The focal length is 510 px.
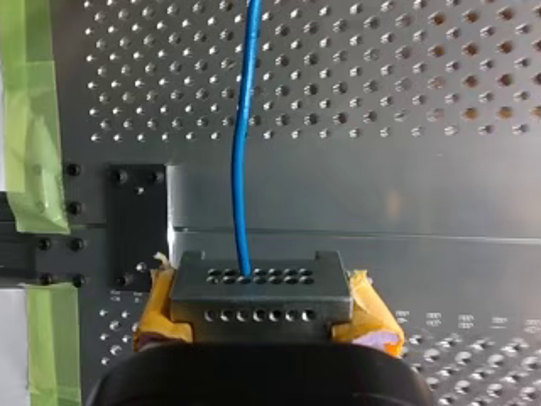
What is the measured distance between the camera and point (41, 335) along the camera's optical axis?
0.419m

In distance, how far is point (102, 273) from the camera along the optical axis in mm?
402

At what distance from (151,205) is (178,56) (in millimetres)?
111

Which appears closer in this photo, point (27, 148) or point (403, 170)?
point (403, 170)

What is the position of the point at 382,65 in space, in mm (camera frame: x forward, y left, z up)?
(340, -73, 90)

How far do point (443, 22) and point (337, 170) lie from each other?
113 mm

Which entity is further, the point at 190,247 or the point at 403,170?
the point at 190,247

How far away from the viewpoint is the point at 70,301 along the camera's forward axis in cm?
41.0

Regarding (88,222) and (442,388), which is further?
(88,222)

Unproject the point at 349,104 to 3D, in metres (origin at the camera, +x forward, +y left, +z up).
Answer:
(0.347, -0.053, 0.066)

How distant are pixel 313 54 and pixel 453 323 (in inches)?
8.00

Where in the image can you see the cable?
(239, 159)

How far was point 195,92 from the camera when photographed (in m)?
0.372

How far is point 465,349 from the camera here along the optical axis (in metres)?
0.341

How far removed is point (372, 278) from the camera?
1.154 ft

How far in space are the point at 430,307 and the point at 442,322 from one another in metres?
0.012

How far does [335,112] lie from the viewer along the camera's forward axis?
0.349m

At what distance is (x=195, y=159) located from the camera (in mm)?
376
